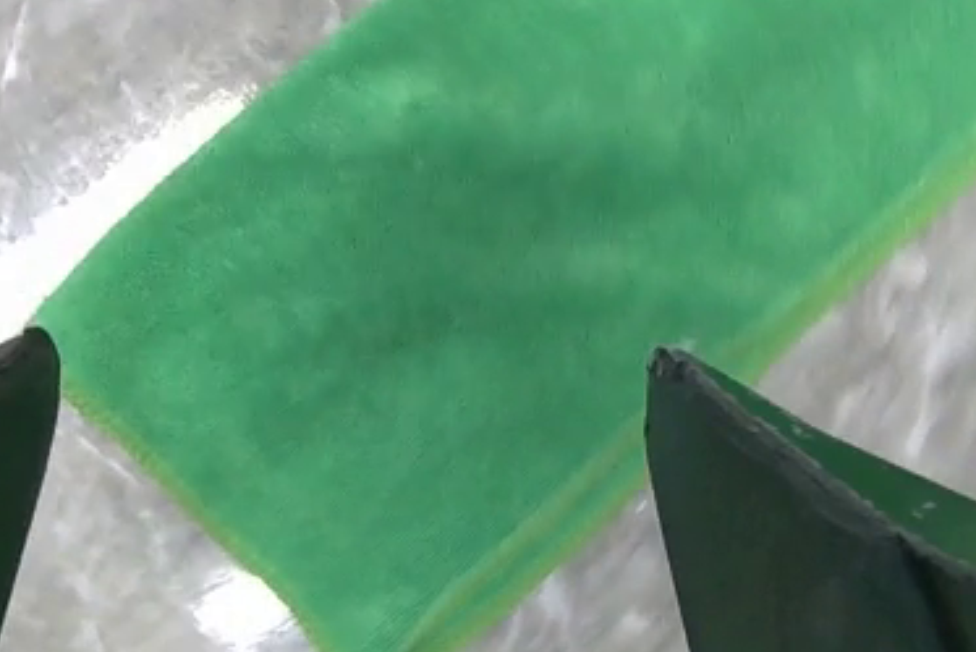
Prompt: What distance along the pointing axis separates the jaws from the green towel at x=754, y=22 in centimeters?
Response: roughly 15.2 centimeters

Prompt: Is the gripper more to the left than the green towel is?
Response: yes

